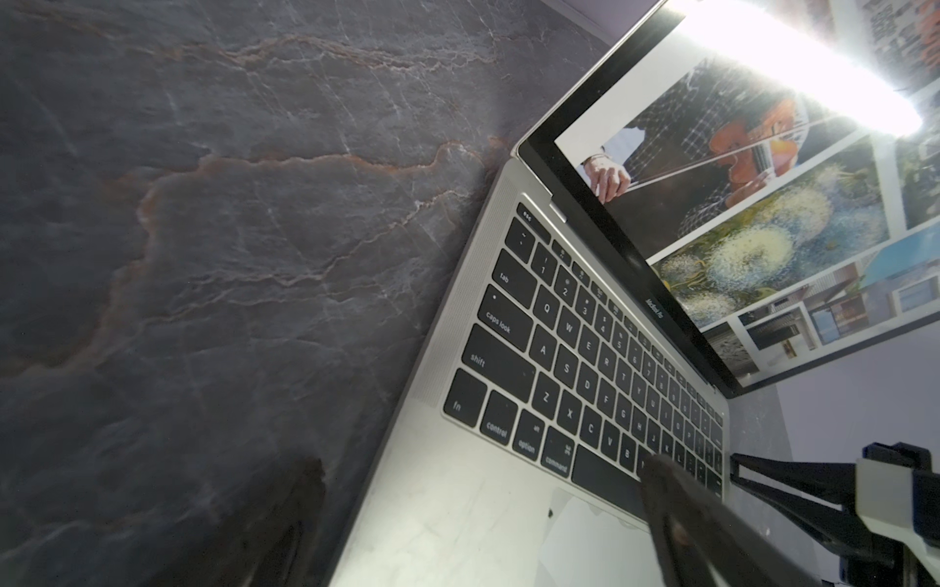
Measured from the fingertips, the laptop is 90 millimetres away.
